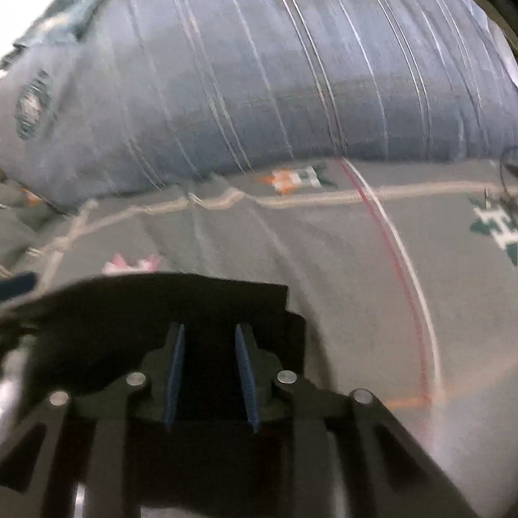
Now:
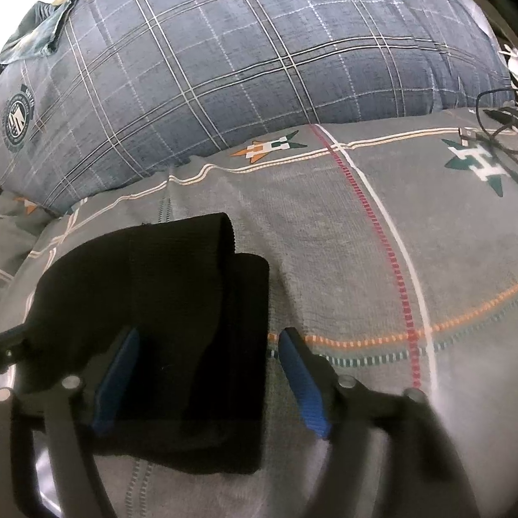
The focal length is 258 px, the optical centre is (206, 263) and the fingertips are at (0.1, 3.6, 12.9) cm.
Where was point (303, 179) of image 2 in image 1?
[335, 225]
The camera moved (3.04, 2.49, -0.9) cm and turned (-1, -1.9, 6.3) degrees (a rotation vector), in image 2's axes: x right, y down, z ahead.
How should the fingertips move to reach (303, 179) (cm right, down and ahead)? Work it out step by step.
In image 1: (335, 225)
Lens distortion: too large to triangulate
Estimated depth ~ 20.9 cm
Right of the camera ~ 8.5 cm
Down from the camera ~ -7.4 cm
From the fingertips = (right, down, depth) - fingertips = (8.5, -7.4, 20.9) - (0.1, 3.6, 12.9) = (8.4, -11.0, 8.0) cm
Would the fingertips close on that exact spot? no
